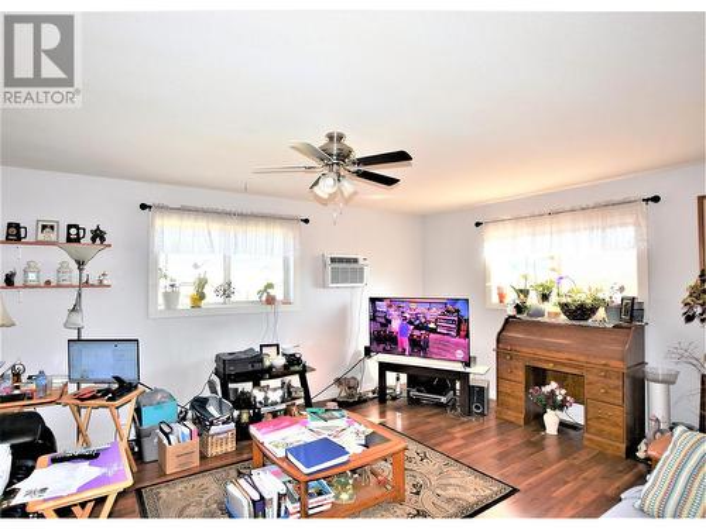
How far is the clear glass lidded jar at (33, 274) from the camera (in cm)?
294.5
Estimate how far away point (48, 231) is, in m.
3.010
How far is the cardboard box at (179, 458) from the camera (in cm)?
281.1
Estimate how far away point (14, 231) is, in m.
2.889
